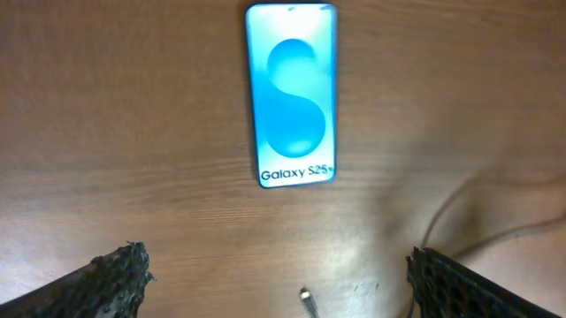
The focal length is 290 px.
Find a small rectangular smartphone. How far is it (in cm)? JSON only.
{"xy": [289, 27], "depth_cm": 23.7}
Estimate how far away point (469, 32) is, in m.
0.28
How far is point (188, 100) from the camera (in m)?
0.24
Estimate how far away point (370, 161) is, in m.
0.29
